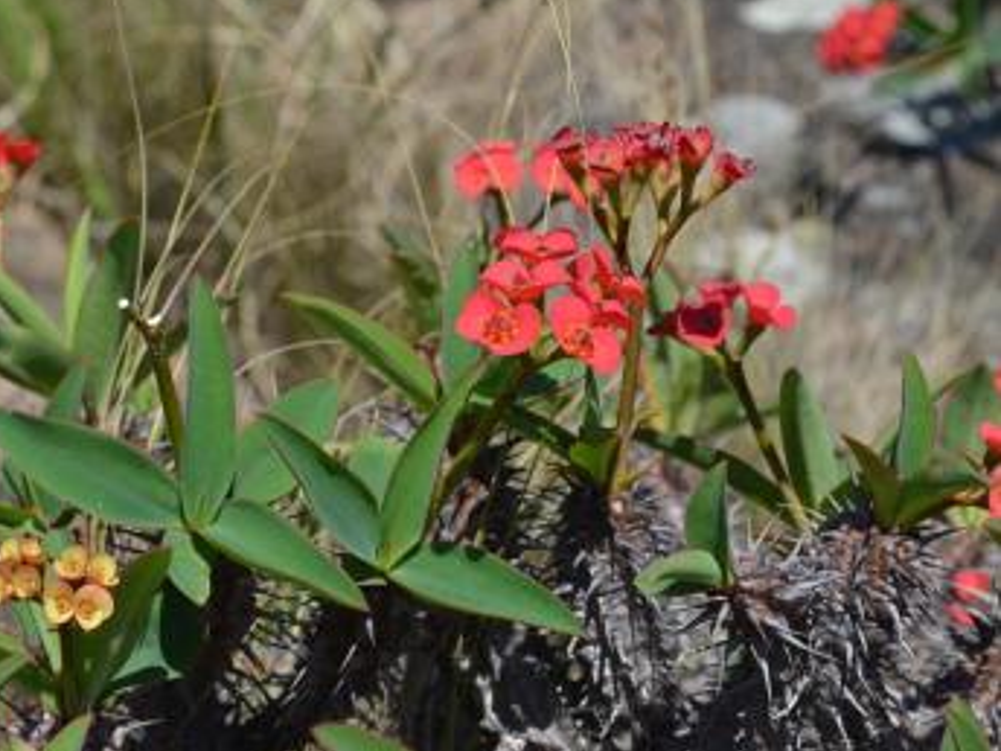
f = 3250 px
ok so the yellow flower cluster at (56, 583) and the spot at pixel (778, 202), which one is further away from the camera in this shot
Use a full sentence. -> Of the yellow flower cluster at (56, 583) and the spot at pixel (778, 202), the one sitting further away is the spot at pixel (778, 202).
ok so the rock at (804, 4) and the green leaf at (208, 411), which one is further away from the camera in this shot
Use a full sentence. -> Of the rock at (804, 4) and the green leaf at (208, 411), the one sitting further away is the rock.
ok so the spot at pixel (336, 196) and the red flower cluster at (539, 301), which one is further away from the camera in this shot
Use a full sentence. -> Of the spot at pixel (336, 196) and the red flower cluster at (539, 301), the one sitting further away is the spot at pixel (336, 196).
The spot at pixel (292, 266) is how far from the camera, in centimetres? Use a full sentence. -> The z-distance from the camera to the spot at pixel (292, 266) is 160.0 cm.
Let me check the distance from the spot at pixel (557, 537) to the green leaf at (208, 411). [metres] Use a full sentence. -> The real-world distance between the spot at pixel (557, 537) and the green leaf at (208, 411) is approximately 0.107 m.
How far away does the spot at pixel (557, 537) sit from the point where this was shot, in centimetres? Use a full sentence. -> Relative to the camera, the spot at pixel (557, 537) sits at a depth of 82.0 cm.
